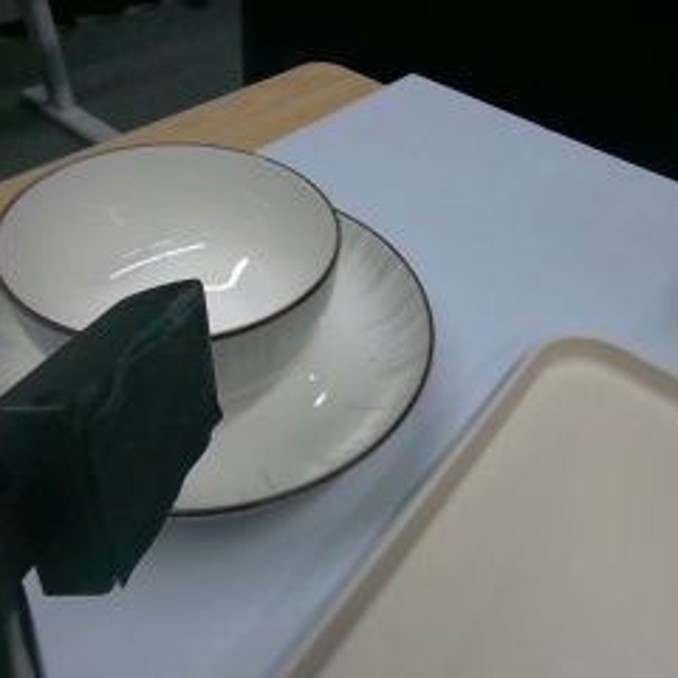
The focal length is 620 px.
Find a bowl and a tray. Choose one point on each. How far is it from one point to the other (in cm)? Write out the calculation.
Bowl: at (153, 216), depth ≈ 25.0 cm
Tray: at (583, 557), depth ≈ 22.7 cm
Gap in the image plane ≈ 21.4 cm
Depth gap = 25.0 - 22.7 = 2.3 cm
Straight-line distance = √(gap in the image plane² + depth gap²) = √(21.4² + 2.3²) = 21.5 cm
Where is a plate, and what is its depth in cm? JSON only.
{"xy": [300, 430], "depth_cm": 24.2}
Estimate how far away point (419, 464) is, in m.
0.247
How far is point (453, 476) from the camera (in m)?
0.234
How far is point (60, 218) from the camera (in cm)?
22.6
